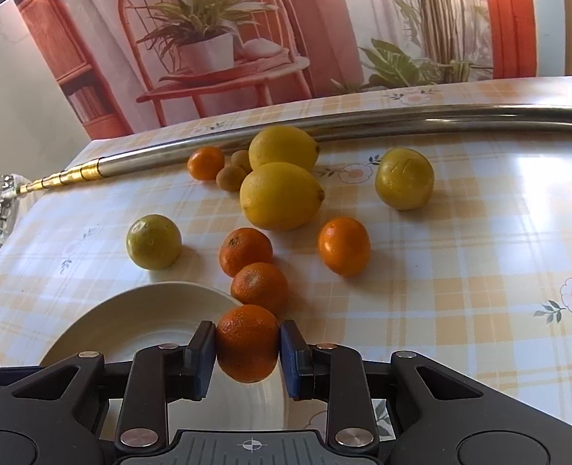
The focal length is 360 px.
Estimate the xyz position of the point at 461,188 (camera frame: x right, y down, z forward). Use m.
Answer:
(0.148, -0.037, 0.280)

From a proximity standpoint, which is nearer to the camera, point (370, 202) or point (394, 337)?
point (394, 337)

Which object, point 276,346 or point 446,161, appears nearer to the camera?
point 276,346

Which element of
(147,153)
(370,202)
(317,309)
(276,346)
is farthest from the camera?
(147,153)

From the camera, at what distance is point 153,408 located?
0.210 feet

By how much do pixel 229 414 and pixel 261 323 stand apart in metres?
0.10

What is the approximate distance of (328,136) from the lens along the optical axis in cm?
36.7

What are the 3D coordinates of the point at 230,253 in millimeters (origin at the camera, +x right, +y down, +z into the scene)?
(-40, 15, 259)

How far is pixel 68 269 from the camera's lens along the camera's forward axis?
0.35 m

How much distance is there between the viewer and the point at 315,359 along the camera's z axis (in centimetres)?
10.0

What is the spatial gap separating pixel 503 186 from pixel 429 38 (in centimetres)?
49.8

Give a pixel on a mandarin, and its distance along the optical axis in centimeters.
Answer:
[247, 341], 12.2 centimeters

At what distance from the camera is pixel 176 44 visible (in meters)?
0.75

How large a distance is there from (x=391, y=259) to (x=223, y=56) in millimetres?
691

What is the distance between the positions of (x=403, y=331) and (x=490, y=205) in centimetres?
13.1

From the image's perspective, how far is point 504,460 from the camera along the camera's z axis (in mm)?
46

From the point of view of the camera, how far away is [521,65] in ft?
1.86

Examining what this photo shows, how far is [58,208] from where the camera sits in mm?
463
